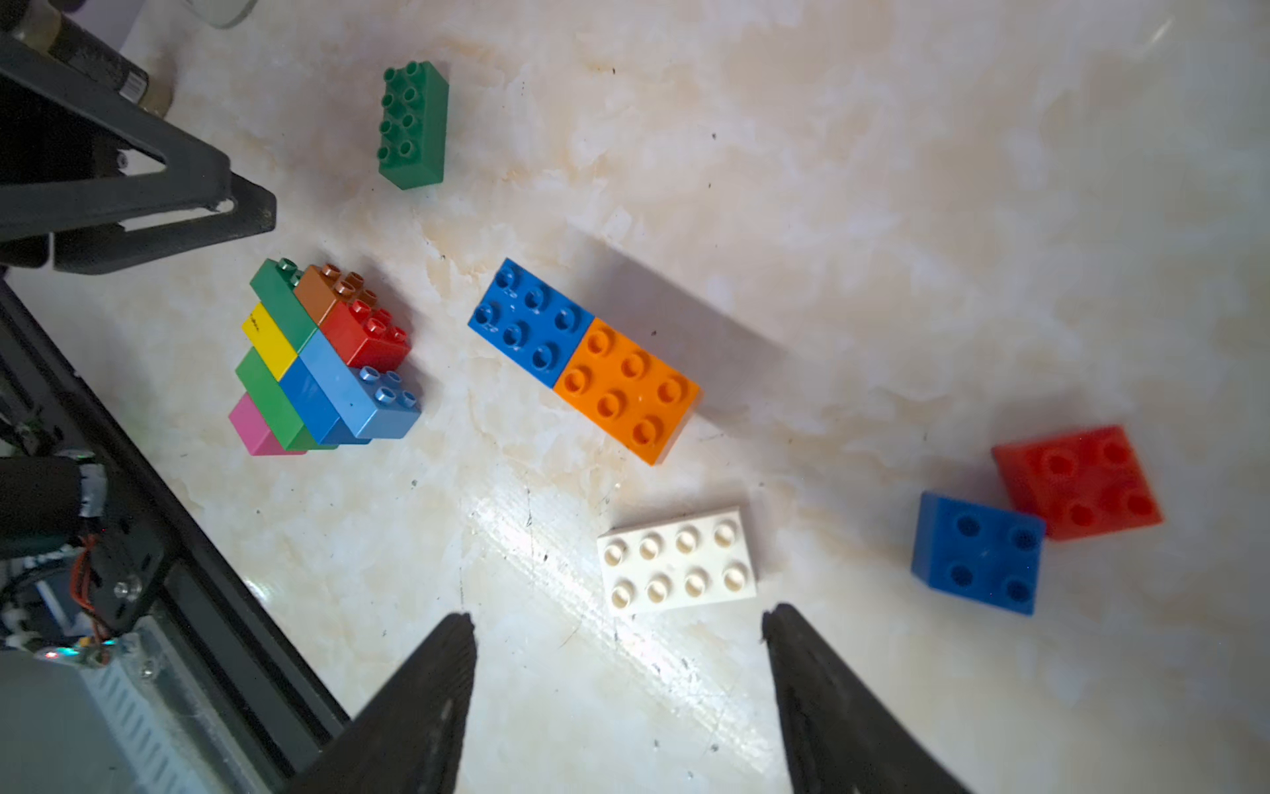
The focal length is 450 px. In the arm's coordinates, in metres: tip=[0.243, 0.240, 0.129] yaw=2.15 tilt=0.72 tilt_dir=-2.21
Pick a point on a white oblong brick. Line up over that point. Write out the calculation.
White oblong brick: pixel (677, 561)
Going straight down, the gripper lands at: (690, 561)
Offset right in the image ~ -0.005 m
Offset up in the image ~ 0.000 m
Image right, in the arm's axes = (cos(yaw), sin(yaw)) = (cos(2.15), sin(2.15)) = (-0.547, 0.837)
Image up, in the arm's axes = (-sin(yaw), cos(yaw)) = (-0.837, -0.547)
Move = offset right * image right + offset up * image up = -0.005 * (-0.547, 0.837) + 0.000 * (-0.837, -0.547) = (0.003, -0.004) m
Target = tip + move = (0.243, 0.240) + (0.003, -0.004) = (0.246, 0.236) m
Distance to move = sqrt(0.003**2 + (-0.004)**2) = 0.005 m
Lined up already (within 0.02 m)? 0.005 < 0.02, so yes
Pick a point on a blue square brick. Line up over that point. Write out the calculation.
Blue square brick: pixel (980, 549)
Going straight down, the gripper lands at: (690, 561)
Offset right in the image ~ 0.106 m
Offset up in the image ~ 0.009 m
Image right, in the arm's axes = (cos(yaw), sin(yaw)) = (cos(2.15), sin(2.15)) = (-0.547, 0.837)
Image up, in the arm's axes = (-sin(yaw), cos(yaw)) = (-0.837, -0.547)
Move = offset right * image right + offset up * image up = 0.106 * (-0.547, 0.837) + 0.009 * (-0.837, -0.547) = (-0.066, 0.084) m
Target = tip + move = (0.243, 0.240) + (-0.066, 0.084) = (0.177, 0.324) m
Distance to move = sqrt((-0.066)**2 + 0.084**2) = 0.107 m
Lined up already (within 0.02 m)? 0.107 >= 0.02, so no
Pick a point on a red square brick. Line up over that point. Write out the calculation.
Red square brick: pixel (1078, 480)
Going straight down, the gripper lands at: (690, 561)
Offset right in the image ~ 0.140 m
Offset up in the image ~ 0.033 m
Image right, in the arm's axes = (cos(yaw), sin(yaw)) = (cos(2.15), sin(2.15)) = (-0.547, 0.837)
Image up, in the arm's axes = (-sin(yaw), cos(yaw)) = (-0.837, -0.547)
Move = offset right * image right + offset up * image up = 0.140 * (-0.547, 0.837) + 0.033 * (-0.837, -0.547) = (-0.104, 0.099) m
Target = tip + move = (0.243, 0.240) + (-0.104, 0.099) = (0.139, 0.339) m
Distance to move = sqrt((-0.104)**2 + 0.099**2) = 0.144 m
Lined up already (within 0.02 m)? 0.144 >= 0.02, so no
